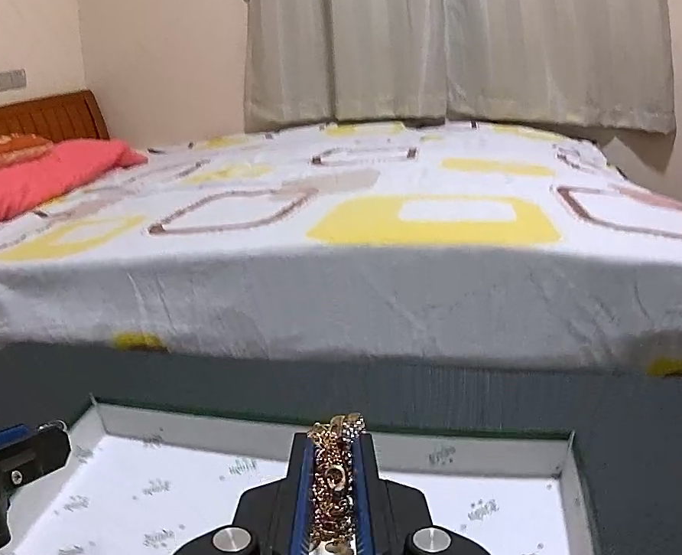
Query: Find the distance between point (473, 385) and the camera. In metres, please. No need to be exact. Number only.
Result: 0.37
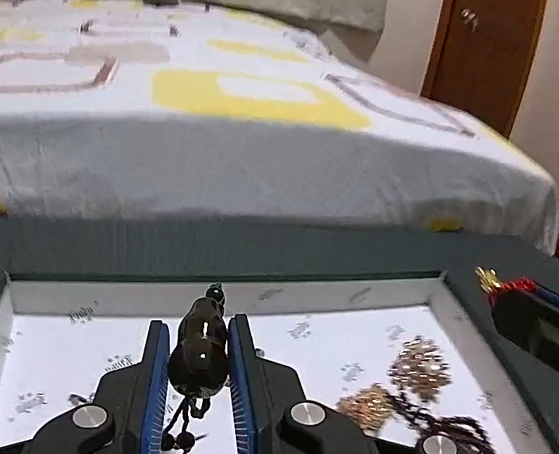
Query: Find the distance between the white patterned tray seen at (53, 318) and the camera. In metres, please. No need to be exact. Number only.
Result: 0.25
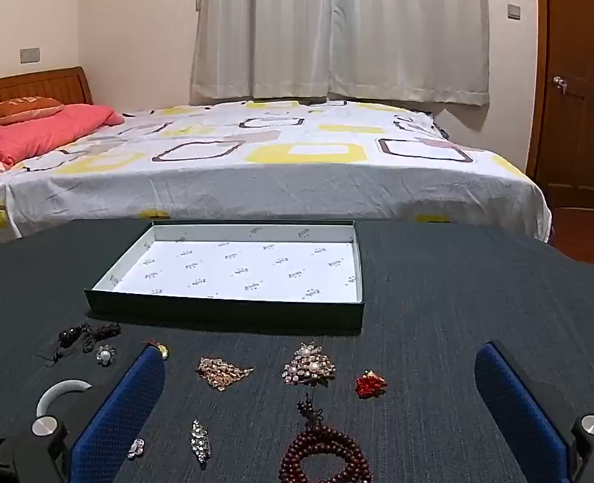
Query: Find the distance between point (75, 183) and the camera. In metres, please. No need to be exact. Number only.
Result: 0.80
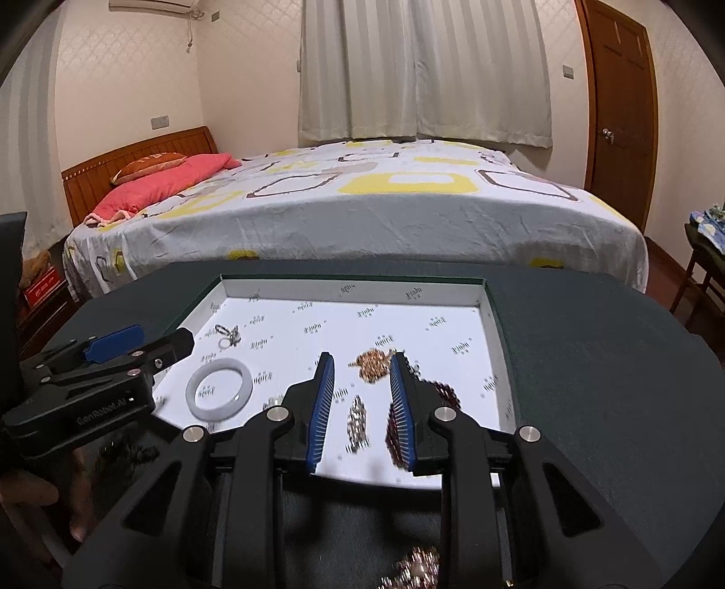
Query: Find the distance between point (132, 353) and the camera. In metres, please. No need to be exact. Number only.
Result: 0.11
